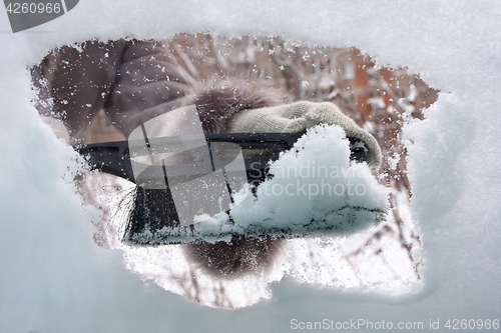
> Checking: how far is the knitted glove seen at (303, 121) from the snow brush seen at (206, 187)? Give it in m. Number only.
0.109
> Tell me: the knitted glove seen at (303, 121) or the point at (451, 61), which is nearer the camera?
knitted glove seen at (303, 121)
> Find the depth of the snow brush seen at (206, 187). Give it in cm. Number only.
28.7
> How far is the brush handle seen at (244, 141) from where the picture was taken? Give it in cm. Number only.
28.2
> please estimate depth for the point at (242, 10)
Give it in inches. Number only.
14.2
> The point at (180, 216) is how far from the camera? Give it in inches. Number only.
11.3
